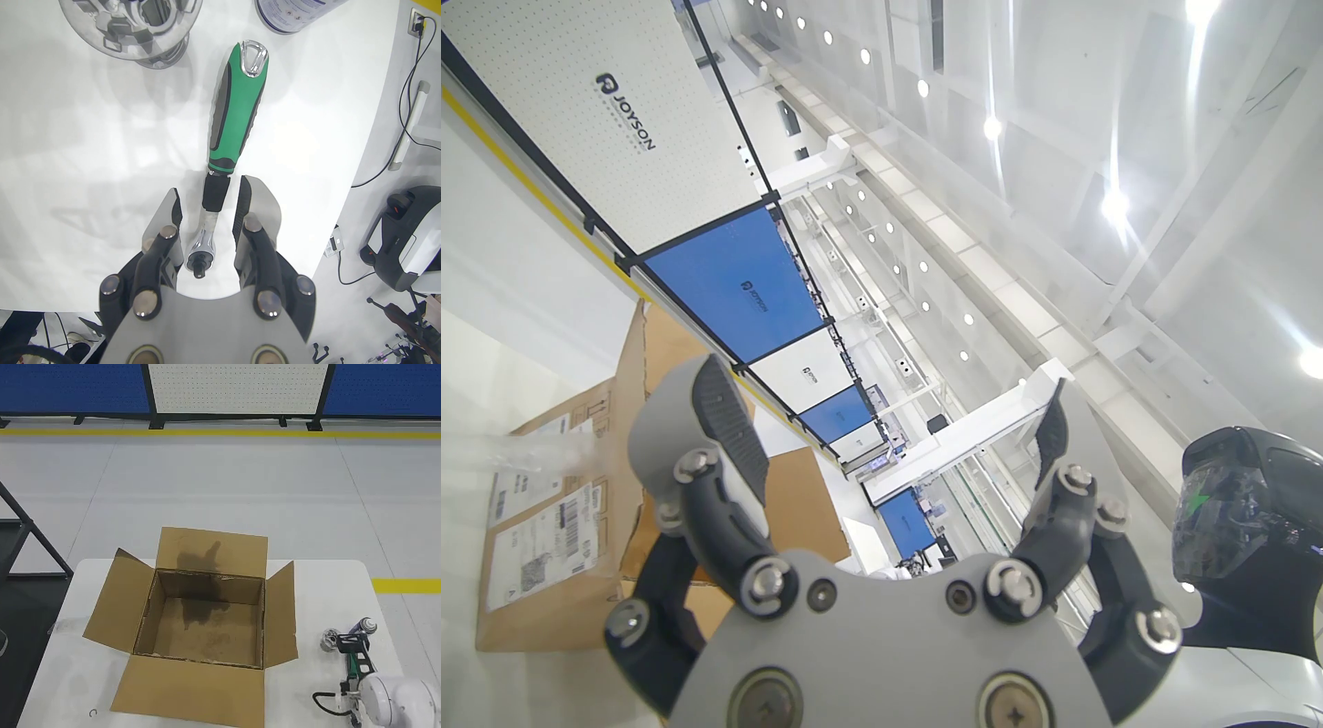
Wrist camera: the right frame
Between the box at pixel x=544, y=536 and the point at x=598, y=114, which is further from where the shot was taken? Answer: the point at x=598, y=114
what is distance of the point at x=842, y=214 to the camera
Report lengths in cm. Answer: approximately 786.6 cm
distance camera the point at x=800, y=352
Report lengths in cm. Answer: approximately 375.7 cm
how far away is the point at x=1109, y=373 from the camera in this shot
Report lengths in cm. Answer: approximately 486.4 cm
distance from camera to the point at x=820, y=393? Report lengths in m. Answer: approximately 4.547 m
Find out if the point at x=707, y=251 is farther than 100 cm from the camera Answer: yes
